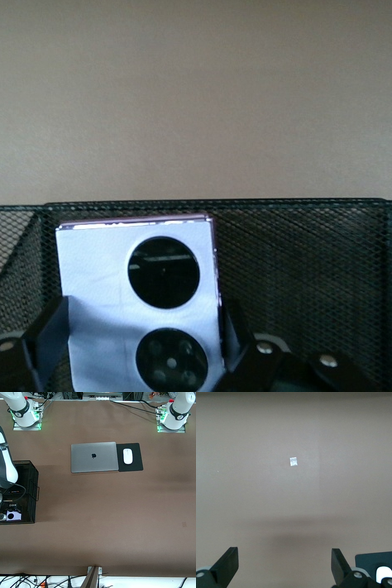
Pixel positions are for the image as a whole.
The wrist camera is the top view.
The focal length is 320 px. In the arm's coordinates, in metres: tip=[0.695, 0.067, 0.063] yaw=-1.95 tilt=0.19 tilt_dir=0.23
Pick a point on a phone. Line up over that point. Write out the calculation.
Phone: at (142, 268)
Where the gripper would land: (148, 311)
Offset right in the image ≈ 0.001 m
Offset up in the image ≈ 0.025 m
Image right, in the arm's axes = (cos(yaw), sin(yaw)) = (cos(-1.95), sin(-1.95)) = (-0.370, -0.929)
Image up, in the arm's axes = (-sin(yaw), cos(yaw)) = (0.929, -0.370)
Move = offset right * image right + offset up * image up = 0.001 * (-0.370, -0.929) + 0.025 * (0.929, -0.370) = (0.023, -0.010) m
New position = tip + move = (0.695, 0.067) + (0.023, -0.010) = (0.718, 0.057) m
Distance to move = sqrt(0.023^2 + (-0.010)^2) = 0.025 m
Lined up already (within 0.02 m)? 0.025 >= 0.02, so no
